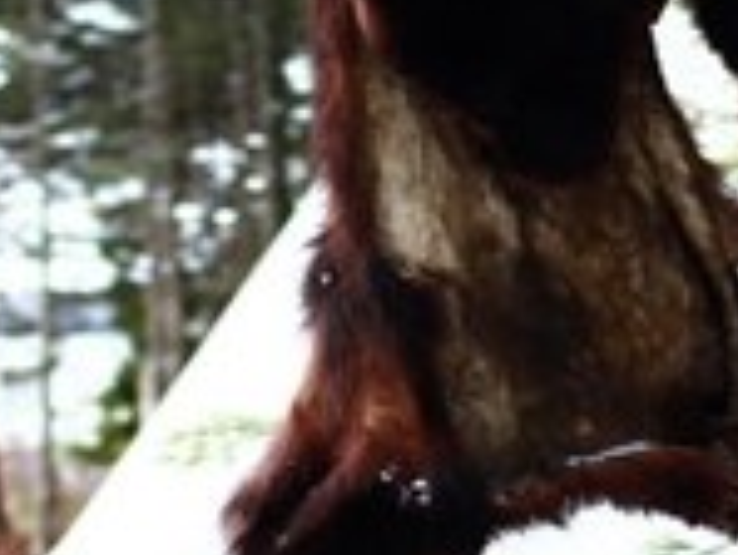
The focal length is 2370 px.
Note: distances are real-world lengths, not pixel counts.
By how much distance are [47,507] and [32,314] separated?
3518 mm

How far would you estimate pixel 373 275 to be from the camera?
2859mm

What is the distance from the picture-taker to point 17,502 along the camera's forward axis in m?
21.0

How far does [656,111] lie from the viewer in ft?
10.0

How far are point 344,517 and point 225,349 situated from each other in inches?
287

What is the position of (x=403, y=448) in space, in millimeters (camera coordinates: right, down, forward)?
(42, 203, 2833)

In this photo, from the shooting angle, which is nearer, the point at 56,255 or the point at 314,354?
the point at 314,354

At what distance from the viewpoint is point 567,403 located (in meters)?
2.94

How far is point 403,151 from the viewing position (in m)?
2.89

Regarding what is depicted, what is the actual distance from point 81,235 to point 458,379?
50.2ft

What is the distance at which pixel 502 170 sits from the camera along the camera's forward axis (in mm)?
2908

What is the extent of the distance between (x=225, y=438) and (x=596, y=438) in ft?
9.32

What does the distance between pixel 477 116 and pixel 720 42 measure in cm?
37

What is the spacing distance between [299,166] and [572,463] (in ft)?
52.5

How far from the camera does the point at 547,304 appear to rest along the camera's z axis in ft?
9.68

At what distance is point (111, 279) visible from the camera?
1896 centimetres

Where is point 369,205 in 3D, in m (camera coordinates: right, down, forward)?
(0.00, -0.09, 2.88)

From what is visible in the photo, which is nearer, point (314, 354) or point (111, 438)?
point (314, 354)

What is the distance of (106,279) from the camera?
1893 cm

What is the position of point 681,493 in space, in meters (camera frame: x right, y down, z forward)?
(0.40, 0.28, 3.04)

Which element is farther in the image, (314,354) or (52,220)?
(52,220)
